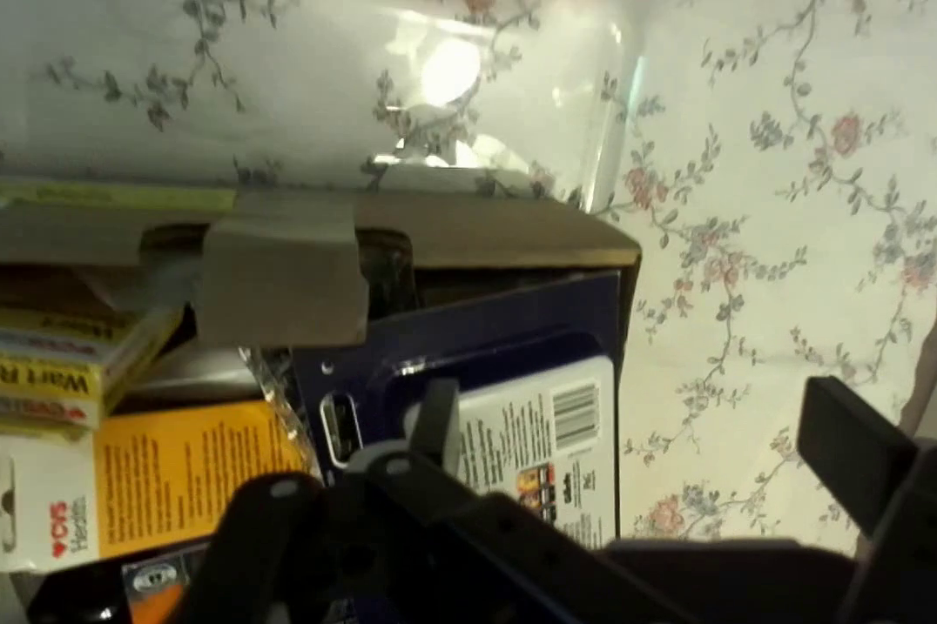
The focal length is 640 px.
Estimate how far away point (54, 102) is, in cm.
26.3
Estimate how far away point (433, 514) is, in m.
0.097
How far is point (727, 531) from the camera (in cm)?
46.3
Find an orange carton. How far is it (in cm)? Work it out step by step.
Location: (189, 471)
Endpoints: (134, 414), (155, 548)
Apparent size = √((155 - 134)² + (548 - 414)²) = 136 px
Real size ≈ 4.6 cm
Depth = focal length · real size / apparent size = 640 · 4.6 / 136 = 21.6 cm
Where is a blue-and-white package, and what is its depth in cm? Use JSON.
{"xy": [519, 435], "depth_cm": 24.2}
